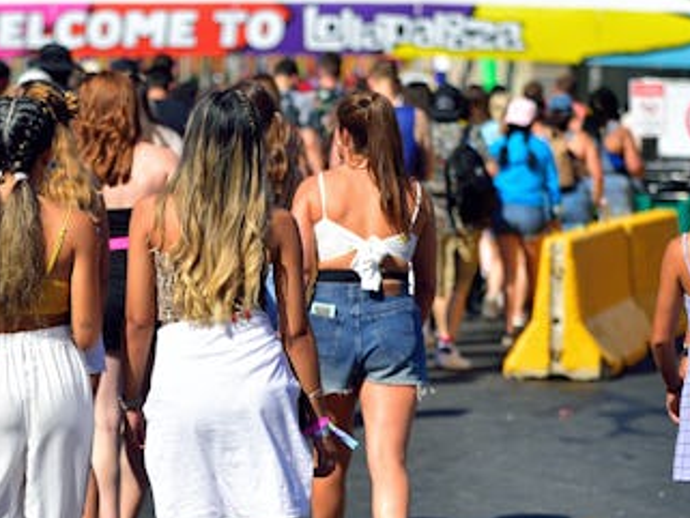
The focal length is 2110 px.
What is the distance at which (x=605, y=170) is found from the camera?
724 inches

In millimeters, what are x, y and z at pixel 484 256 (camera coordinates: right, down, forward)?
(1162, -19, 17641)

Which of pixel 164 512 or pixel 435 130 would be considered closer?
pixel 164 512

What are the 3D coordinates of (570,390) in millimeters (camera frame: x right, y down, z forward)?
(1439, 837, 13582)

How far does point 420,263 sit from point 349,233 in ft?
0.90

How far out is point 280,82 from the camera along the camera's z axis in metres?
15.2

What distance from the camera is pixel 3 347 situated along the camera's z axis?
5.61 m

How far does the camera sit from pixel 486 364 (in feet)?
48.6

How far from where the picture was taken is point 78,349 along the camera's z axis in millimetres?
5725

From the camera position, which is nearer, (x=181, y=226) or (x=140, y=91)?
(x=181, y=226)

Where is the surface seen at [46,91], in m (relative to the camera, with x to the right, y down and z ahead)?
(-1.00, -0.56, 7.03)

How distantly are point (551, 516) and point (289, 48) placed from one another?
1430 centimetres

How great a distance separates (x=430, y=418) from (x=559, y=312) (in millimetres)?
1964

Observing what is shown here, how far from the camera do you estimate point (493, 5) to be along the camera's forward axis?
24653mm

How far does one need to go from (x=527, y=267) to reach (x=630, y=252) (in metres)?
0.76

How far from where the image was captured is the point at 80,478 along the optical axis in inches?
226

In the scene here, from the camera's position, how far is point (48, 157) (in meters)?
5.85

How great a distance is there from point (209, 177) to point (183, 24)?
18.0m

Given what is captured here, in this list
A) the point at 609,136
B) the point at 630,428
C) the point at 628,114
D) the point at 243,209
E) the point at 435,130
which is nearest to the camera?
the point at 243,209

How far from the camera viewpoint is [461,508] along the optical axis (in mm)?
9632

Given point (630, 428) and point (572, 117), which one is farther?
point (572, 117)

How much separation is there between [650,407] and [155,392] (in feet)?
25.0

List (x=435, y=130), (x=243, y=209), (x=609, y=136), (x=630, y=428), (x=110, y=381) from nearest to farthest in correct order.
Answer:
1. (x=243, y=209)
2. (x=110, y=381)
3. (x=630, y=428)
4. (x=435, y=130)
5. (x=609, y=136)
